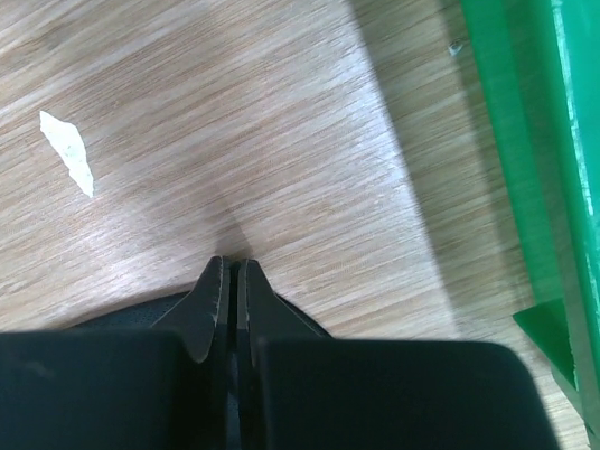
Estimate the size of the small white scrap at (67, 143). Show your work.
True size: about 2.5 cm
Edge pixels: (48, 113), (93, 183)
Size in the image = sqrt((93 - 48)^2 + (183 - 113)^2) = 83 px
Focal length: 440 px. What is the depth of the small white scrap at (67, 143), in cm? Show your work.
Depth = focal length * true size / size in the image = 440 * 2.5 / 83 = 13.3 cm
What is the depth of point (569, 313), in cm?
9.3
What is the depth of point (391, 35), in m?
0.12
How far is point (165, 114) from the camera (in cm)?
13.1
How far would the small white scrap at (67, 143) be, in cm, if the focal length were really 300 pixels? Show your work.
Depth = focal length * true size / size in the image = 300 * 2.5 / 83 = 9.0 cm
